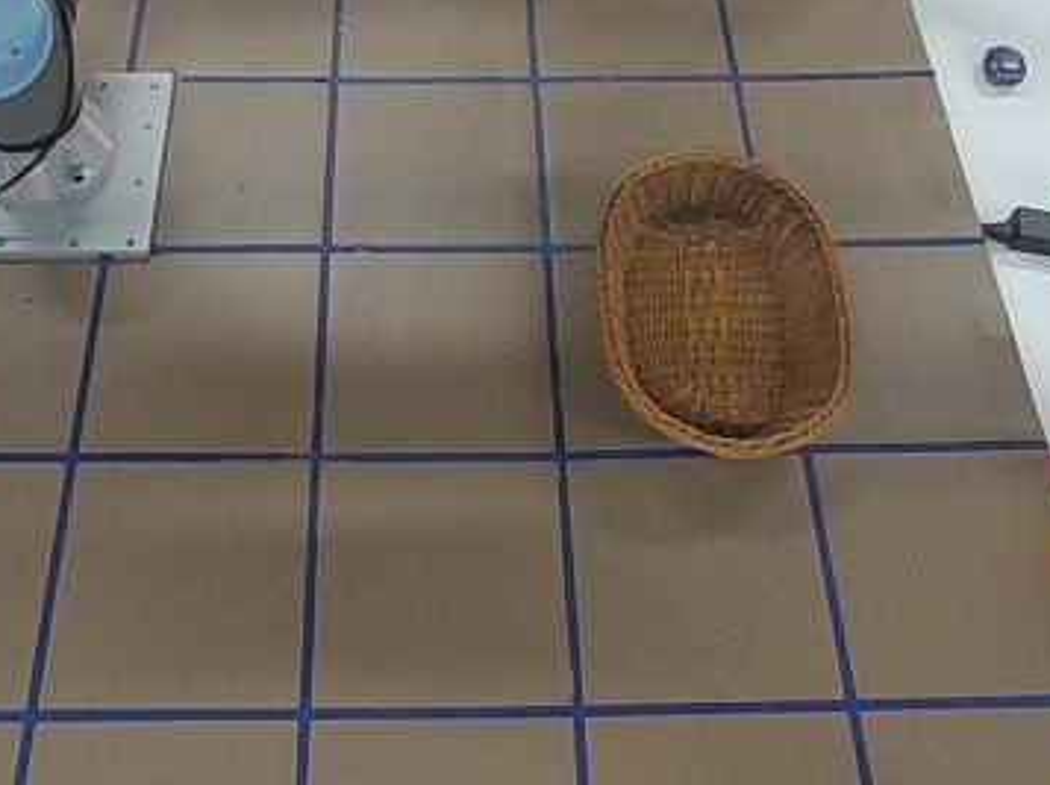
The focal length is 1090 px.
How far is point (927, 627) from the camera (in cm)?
97.7
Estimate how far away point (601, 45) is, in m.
1.327
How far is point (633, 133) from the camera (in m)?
1.259
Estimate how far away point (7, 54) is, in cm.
102.1
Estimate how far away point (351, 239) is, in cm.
118.8
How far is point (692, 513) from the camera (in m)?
1.032
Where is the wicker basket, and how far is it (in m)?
(725, 286), 1.136 m
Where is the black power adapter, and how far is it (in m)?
(1030, 230), 1.257 m
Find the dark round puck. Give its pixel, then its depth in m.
(1001, 66), 1.387 m
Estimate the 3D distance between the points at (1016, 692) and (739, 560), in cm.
25.4
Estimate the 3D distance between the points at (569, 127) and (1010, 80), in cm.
59.9
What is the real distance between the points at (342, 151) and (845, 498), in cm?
65.0
